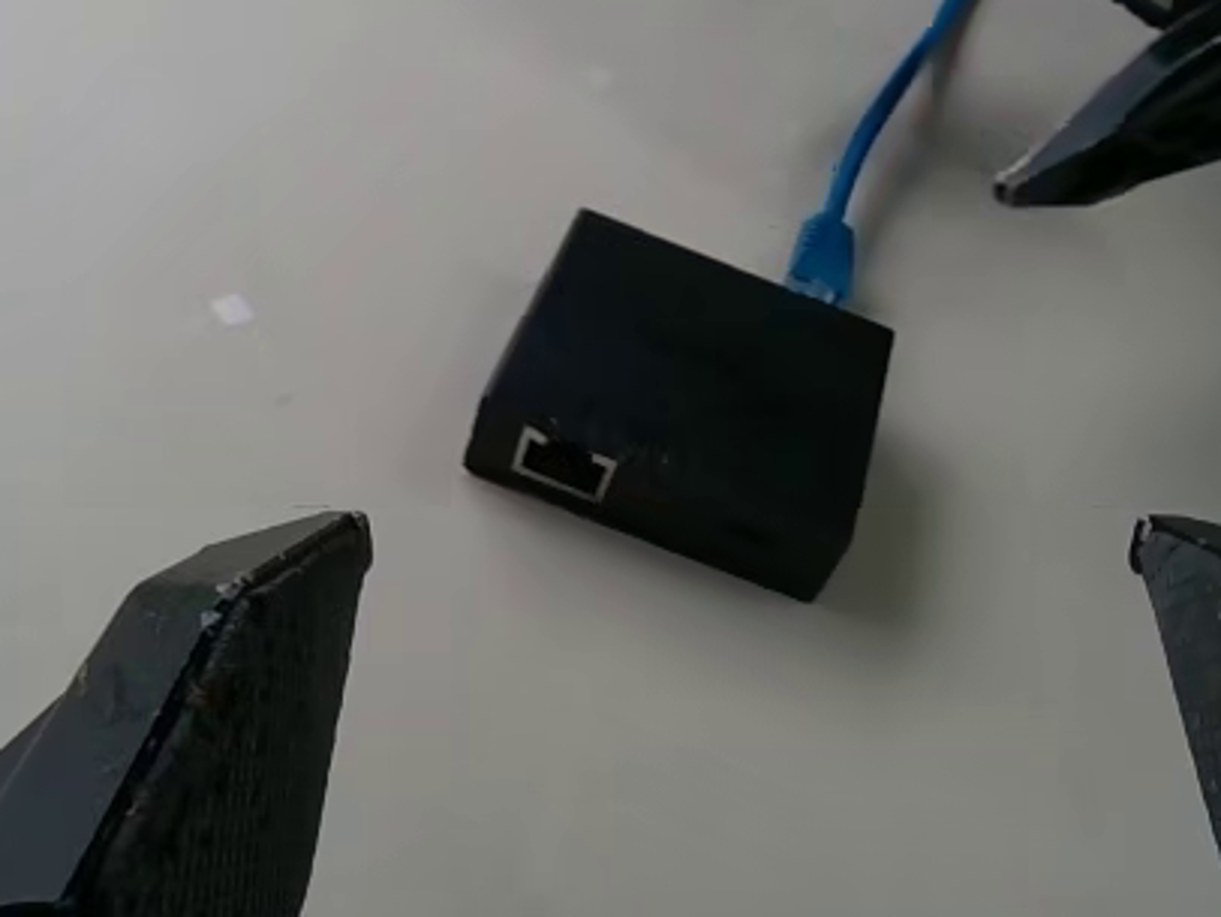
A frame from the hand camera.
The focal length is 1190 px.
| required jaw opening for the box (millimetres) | 57 |
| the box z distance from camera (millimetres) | 180 |
